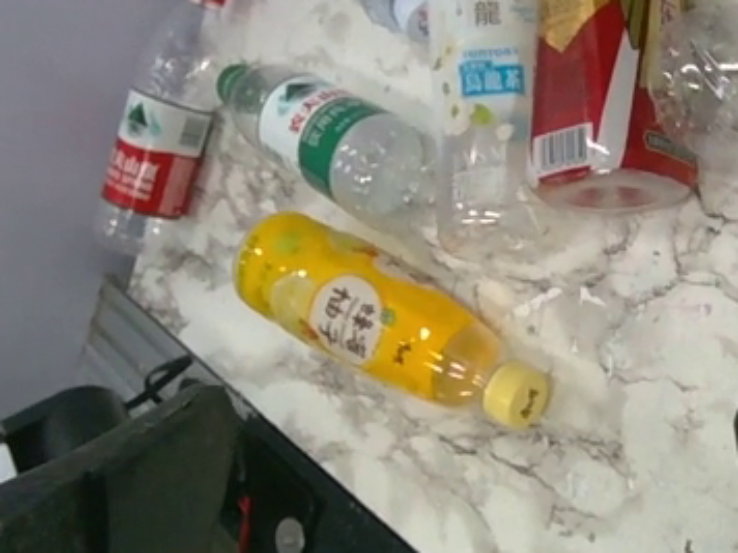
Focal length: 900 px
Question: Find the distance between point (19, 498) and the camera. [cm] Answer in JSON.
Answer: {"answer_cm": 10.3}

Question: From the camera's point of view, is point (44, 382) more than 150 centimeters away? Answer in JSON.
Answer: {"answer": false}

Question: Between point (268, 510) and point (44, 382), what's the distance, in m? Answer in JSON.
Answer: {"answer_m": 0.346}

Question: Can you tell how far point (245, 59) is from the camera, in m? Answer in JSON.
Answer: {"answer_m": 0.733}

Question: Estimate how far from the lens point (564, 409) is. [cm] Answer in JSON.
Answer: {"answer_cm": 44.2}

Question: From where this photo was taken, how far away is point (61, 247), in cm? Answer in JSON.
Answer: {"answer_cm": 84.3}

